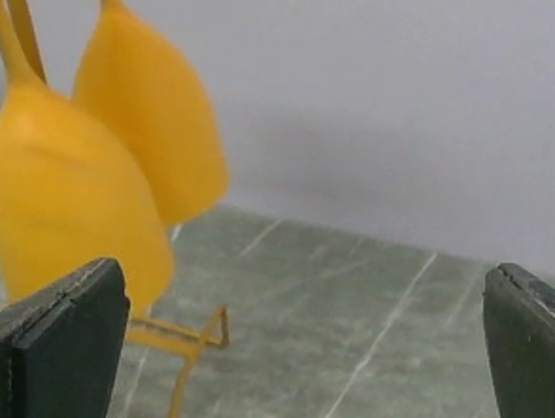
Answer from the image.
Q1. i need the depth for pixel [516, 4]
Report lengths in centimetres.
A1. I'd estimate 51.9 centimetres.

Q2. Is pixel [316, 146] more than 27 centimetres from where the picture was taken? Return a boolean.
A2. true

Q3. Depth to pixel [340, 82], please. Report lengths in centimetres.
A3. Depth: 60.7 centimetres.

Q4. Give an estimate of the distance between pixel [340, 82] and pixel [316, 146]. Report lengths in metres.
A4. It's about 0.071 metres.

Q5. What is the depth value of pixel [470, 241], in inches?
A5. The depth is 26.3 inches.

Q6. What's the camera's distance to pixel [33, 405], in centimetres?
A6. Looks like 10.6 centimetres.

